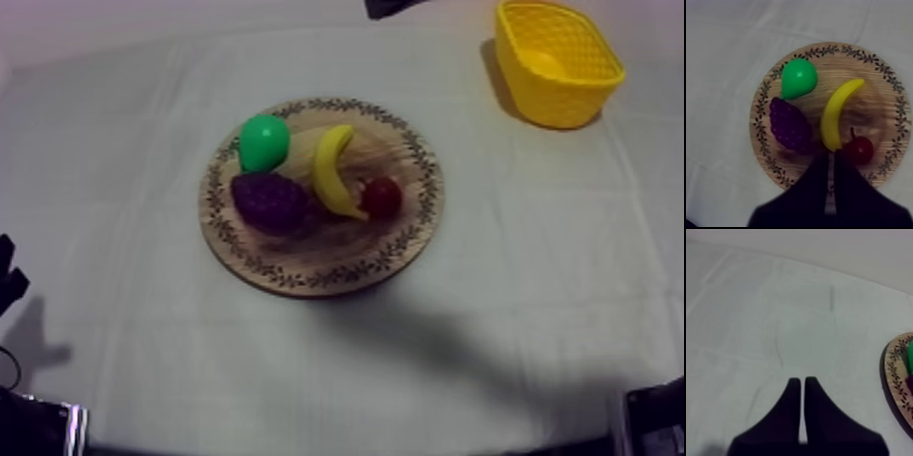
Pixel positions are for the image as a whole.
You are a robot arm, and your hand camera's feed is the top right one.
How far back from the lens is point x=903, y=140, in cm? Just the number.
38.7
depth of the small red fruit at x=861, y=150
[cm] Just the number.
37.5
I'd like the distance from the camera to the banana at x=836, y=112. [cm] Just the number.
40.1
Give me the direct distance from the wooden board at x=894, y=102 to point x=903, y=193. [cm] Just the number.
17.1
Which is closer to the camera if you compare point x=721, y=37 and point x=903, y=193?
point x=903, y=193
